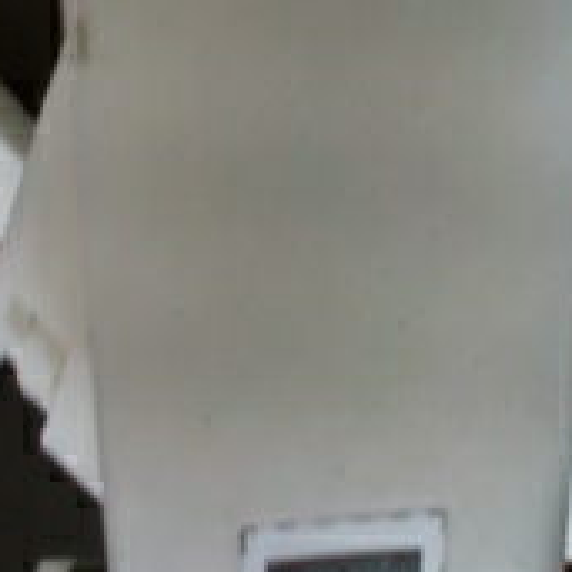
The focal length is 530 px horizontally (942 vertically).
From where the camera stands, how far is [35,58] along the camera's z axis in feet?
0.698

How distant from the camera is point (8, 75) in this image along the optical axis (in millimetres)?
214

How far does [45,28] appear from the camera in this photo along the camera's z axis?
0.211 meters

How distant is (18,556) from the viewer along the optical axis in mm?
253

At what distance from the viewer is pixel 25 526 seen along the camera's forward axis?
250 millimetres

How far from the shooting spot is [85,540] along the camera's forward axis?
0.818ft

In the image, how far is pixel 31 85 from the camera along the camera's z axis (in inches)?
8.44

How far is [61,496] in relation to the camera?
24.7 centimetres

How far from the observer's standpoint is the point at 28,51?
8.37 inches

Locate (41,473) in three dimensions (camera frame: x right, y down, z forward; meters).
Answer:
(-0.112, 0.049, 0.245)
